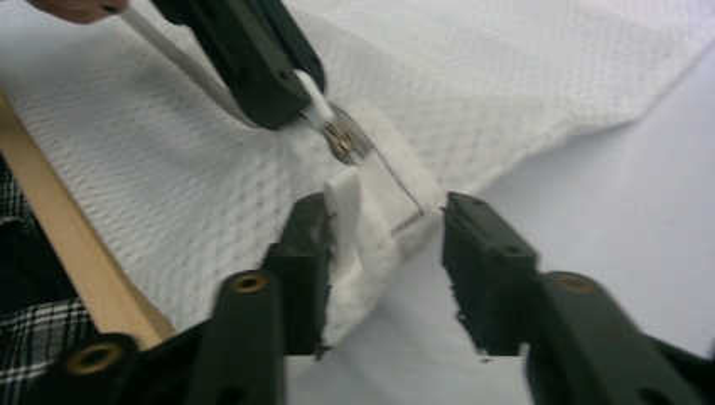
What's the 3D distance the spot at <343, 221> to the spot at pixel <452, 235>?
2.8 cm

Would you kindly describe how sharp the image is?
The image is rather soft and slightly blurry, especially on the dark gripper jaws in the foreground.

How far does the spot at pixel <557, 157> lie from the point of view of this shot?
18.6 cm

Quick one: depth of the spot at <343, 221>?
9.7 cm

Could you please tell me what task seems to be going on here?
Handling a zipper on white fabric

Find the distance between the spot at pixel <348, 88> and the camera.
20.7 cm

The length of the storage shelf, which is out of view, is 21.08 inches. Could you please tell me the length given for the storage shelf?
21.08 inches

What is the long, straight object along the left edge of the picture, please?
It is a light brown strip that looks like the wooden edge of a table or board.

